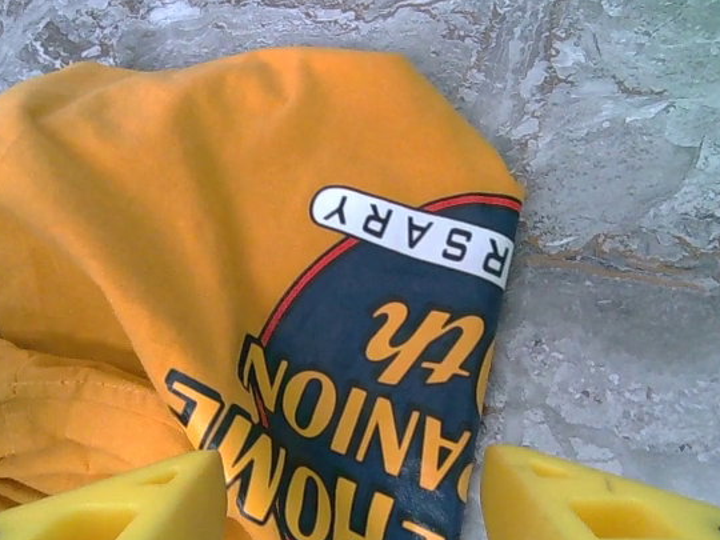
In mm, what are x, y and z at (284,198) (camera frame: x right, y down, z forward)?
(-28, -27, 194)

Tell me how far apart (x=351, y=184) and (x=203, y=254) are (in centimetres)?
6.0

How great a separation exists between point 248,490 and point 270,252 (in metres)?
0.079

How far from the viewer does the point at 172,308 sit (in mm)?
165

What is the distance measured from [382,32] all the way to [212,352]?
172 millimetres

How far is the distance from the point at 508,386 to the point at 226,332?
0.099 meters

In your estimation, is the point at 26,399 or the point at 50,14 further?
the point at 50,14

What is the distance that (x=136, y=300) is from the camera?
16.1 centimetres

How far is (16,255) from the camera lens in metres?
0.185

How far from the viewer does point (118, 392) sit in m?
0.164

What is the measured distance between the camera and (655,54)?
19.9cm

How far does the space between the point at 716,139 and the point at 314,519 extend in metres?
0.187

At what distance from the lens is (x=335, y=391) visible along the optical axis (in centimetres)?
17.4

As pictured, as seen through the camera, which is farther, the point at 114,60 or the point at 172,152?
the point at 114,60

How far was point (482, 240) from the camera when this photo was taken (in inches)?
7.23

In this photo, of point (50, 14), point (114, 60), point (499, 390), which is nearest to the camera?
point (499, 390)

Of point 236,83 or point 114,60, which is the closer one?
point 236,83

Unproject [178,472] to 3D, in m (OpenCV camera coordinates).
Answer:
(-0.028, 0.032, 0.080)

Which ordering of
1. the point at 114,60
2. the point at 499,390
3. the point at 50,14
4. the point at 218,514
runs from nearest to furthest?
the point at 218,514
the point at 499,390
the point at 114,60
the point at 50,14

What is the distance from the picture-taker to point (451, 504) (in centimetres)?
16.5

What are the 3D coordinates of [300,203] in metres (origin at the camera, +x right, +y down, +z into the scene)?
(-0.022, -0.025, 0.193)

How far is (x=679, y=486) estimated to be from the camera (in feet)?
0.514

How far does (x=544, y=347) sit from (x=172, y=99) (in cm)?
16.4
